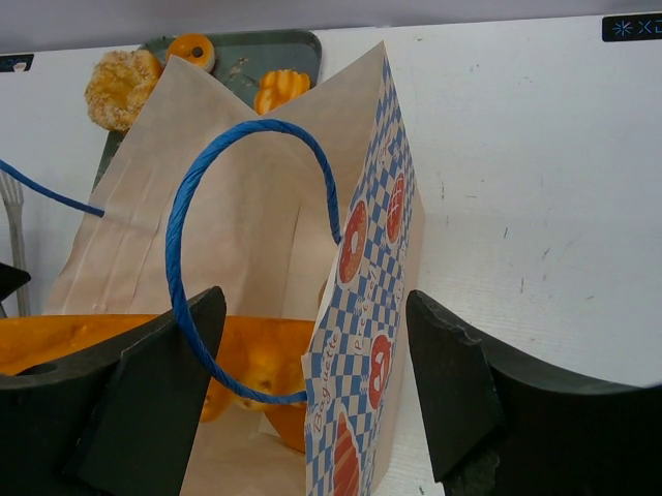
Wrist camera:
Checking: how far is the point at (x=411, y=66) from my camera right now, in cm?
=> approximately 51 cm
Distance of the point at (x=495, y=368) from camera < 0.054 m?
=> no
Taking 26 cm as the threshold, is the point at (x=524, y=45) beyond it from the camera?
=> yes
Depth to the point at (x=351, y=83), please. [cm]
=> approximately 22 cm
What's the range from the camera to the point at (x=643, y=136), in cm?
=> approximately 42 cm
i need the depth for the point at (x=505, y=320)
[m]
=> approximately 0.42 m
